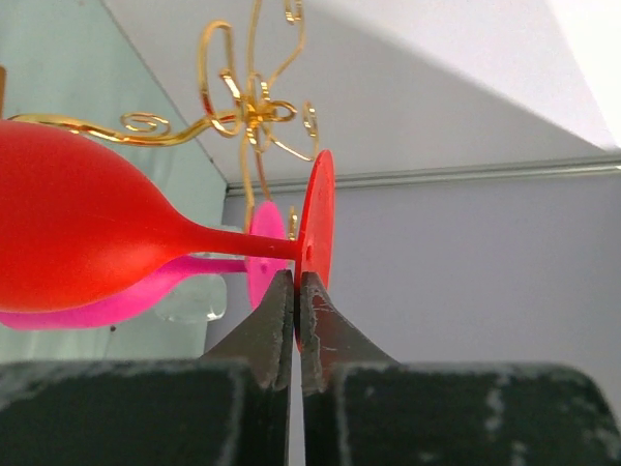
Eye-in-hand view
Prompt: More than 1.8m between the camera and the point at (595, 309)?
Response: no

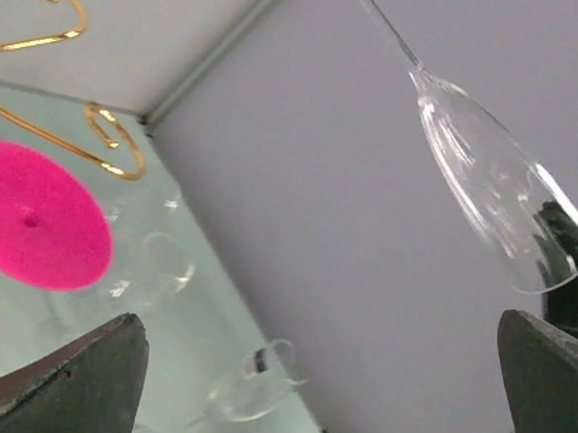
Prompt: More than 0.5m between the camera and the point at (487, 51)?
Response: yes

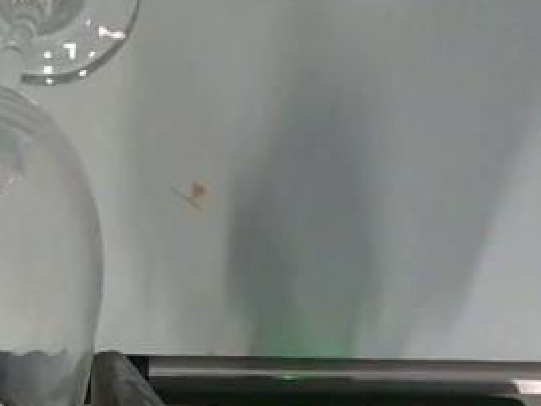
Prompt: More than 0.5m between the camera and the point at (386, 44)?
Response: no

